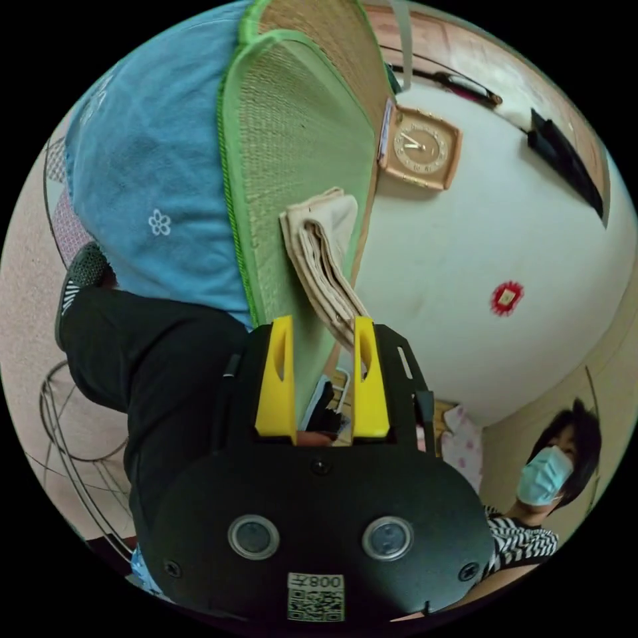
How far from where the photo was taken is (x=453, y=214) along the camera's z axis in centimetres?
91.9

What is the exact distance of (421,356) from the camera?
1997 millimetres

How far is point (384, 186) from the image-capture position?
100.3cm

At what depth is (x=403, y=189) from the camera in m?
0.957

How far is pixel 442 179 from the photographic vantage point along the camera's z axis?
75.2cm
